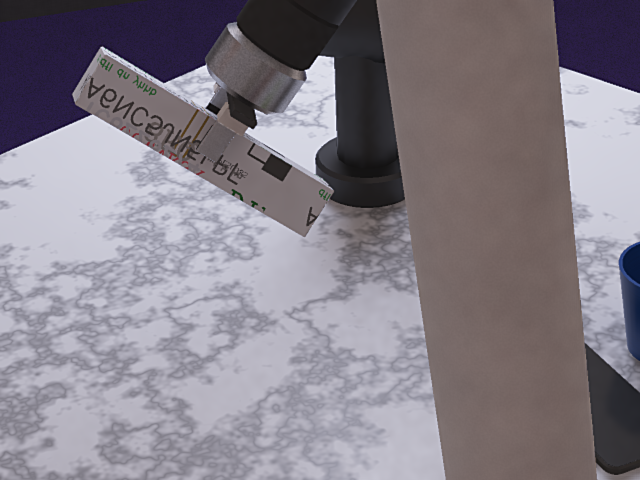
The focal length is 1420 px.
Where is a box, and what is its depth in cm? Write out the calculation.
Location: (185, 131)
Edges: (85, 73), (319, 214)
Span in the image = √((319 − 85)² + (214 − 73)²) = 273 px
Real span ≈ 20.1 cm
Depth = focal length × real span ÷ span in the image = 1420 × 20.1 ÷ 273 = 104.5 cm
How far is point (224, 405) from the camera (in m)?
1.182
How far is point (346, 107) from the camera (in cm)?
141.6
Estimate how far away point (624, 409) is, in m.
1.147
